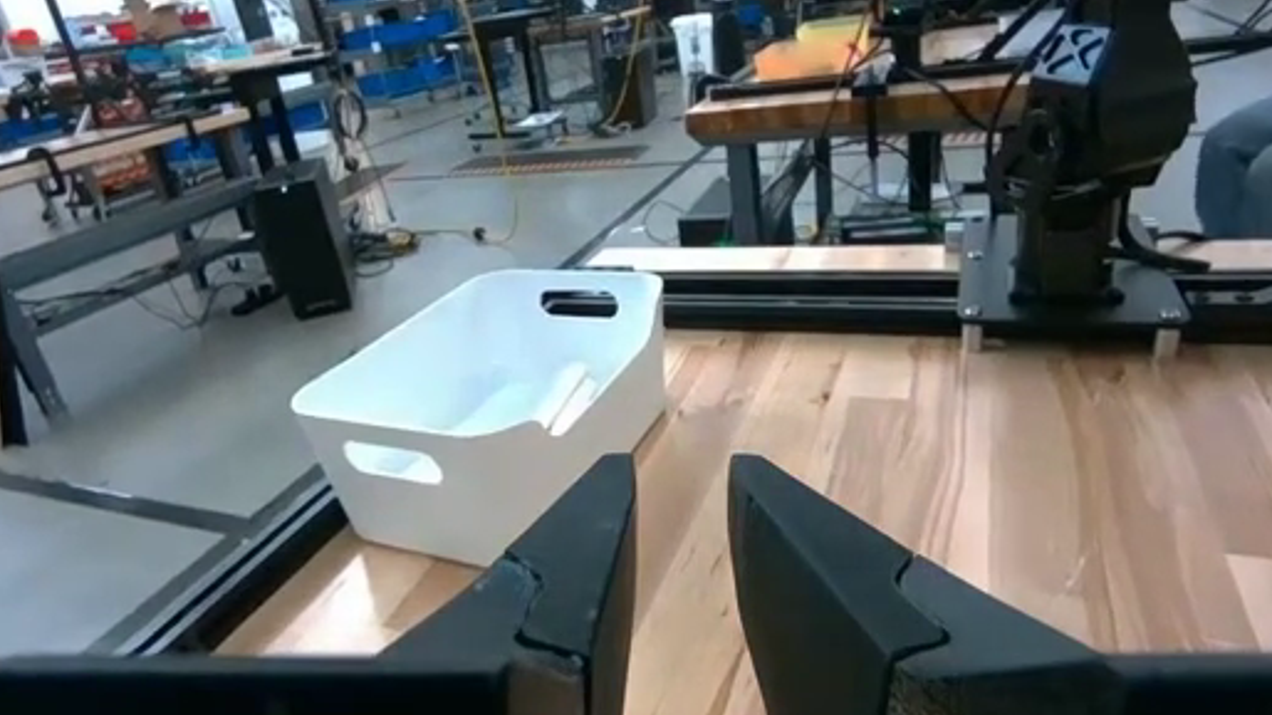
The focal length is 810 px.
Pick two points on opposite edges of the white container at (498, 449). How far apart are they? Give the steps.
True size ≈ 20.8 cm
Opposite edges: (344, 509), (659, 304)
Size in pixels = √((659 - 344)² + (509 - 304)²) = 376 px
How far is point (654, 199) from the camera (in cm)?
402.5
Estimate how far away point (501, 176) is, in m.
5.10
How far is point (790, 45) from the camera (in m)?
1.98
